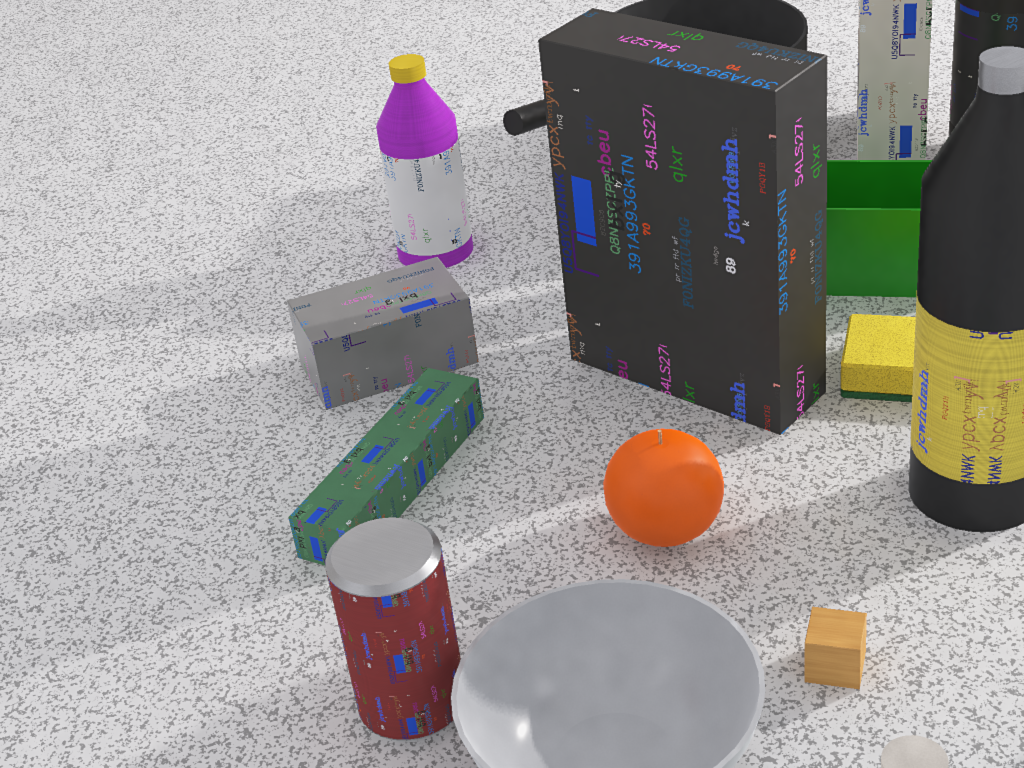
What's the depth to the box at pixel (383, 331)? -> About 1214 mm
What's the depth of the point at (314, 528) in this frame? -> About 1059 mm
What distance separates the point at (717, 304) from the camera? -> About 1116 mm
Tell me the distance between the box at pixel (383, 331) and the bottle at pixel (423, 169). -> About 188 mm
